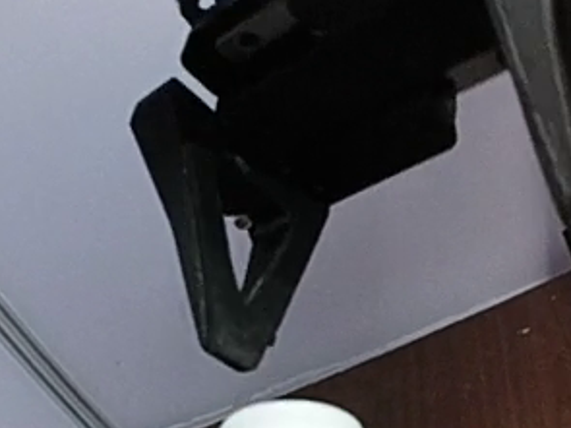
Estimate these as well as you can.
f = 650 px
Q1. Distance of the spot at (x=115, y=312) from the lens?
A1. Around 33.1 inches.

Q2. I want to know how far the spot at (x=43, y=283) is from the camera.
A2. Roughly 32.9 inches.

Q3. Where along the depth axis is the spot at (x=436, y=26), counting from the camera?
A3. The depth is 6.4 inches.

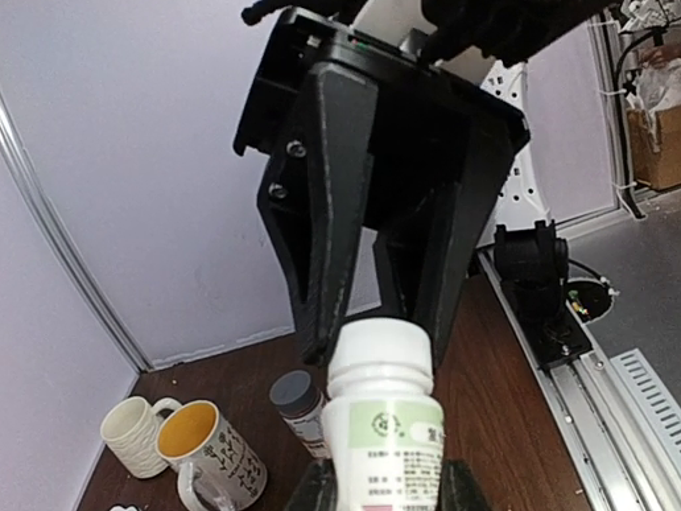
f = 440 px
Q4. Distance of the spot at (x=457, y=351) from the lens?
A4. Around 22.4 inches.

Q5. I want to know how far the spot at (x=667, y=95) is from the camera.
A5. Roughly 23.6 inches.

Q6. Where along the depth axis is the spot at (x=172, y=349), counting from the camera?
A6. The depth is 34.7 inches.

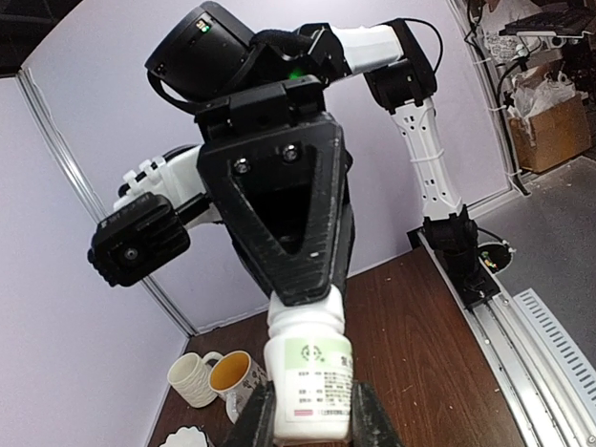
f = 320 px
Q7. Distance of the spot at (x=324, y=181) from the lens?
A7. Around 4.7 inches.

Q8. I want to know how far the spot at (x=224, y=257) is from the camera.
A8. Roughly 32.9 inches.

Q9. Where along the depth axis is the spot at (x=64, y=106), counting from the camera?
A9. The depth is 26.9 inches.

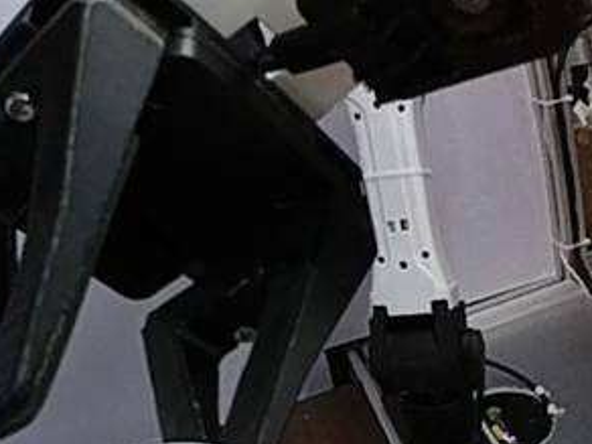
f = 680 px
Q10. Distance of the spot at (x=376, y=341) from the lens?
A10. Around 20.1 inches.

Q11. I want to know how far the spot at (x=209, y=9) is from the camera.
A11. Roughly 6.2 inches.

Q12. Where along the depth axis is the spot at (x=74, y=240), counting from the camera?
A12. The depth is 4.2 inches.

